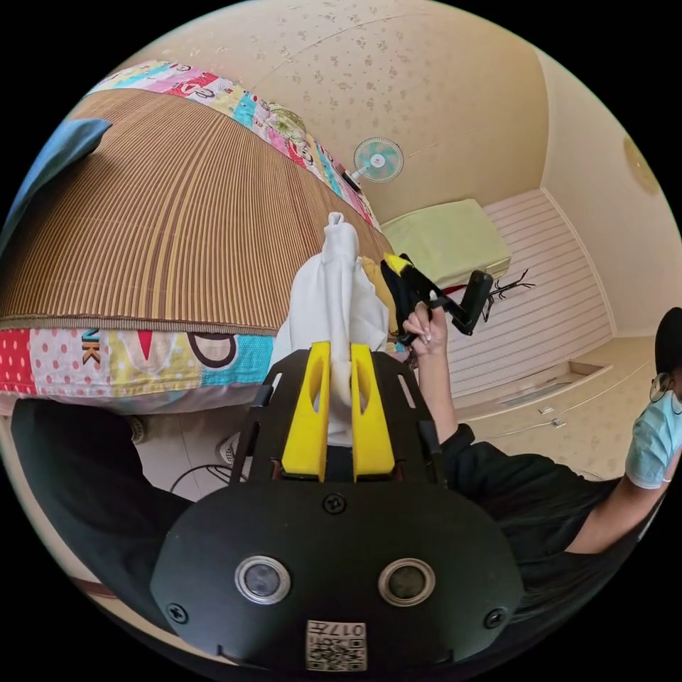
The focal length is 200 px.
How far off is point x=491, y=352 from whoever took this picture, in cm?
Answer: It's roughly 212.7 cm from the lens.
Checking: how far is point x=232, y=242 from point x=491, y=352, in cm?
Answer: I'd say 277.5 cm.
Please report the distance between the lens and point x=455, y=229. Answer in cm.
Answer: About 188.7 cm.
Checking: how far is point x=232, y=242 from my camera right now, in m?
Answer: 0.303 m or so.
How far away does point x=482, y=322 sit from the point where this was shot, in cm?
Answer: It's 216.0 cm away.
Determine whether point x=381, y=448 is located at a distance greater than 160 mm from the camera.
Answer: no
